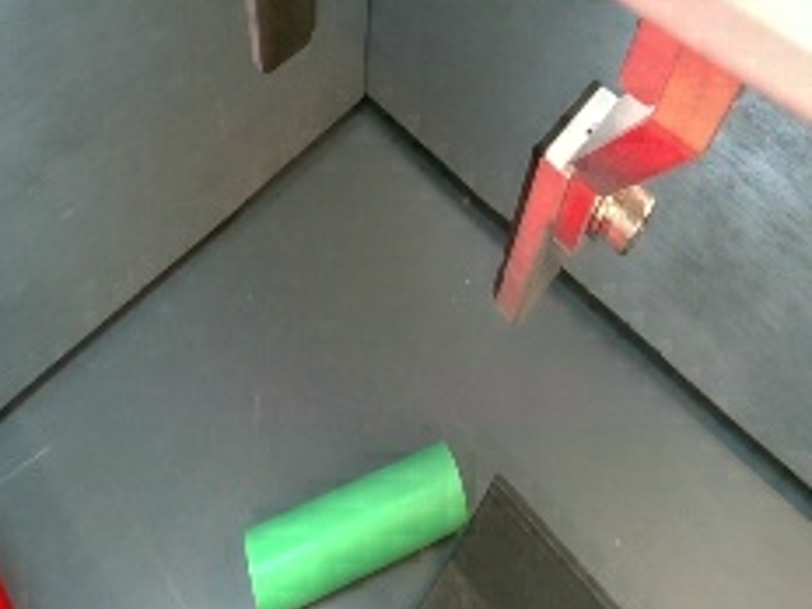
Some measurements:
object length the green cylinder at (355, 533): 10.0 cm
the green cylinder at (355, 533) depth value: 24.3 cm
